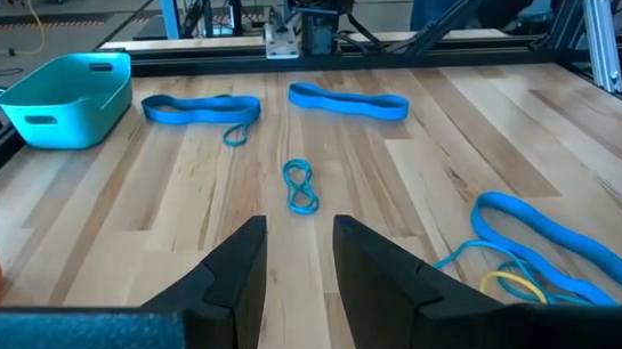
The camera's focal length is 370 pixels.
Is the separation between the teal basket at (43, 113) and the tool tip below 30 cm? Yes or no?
no
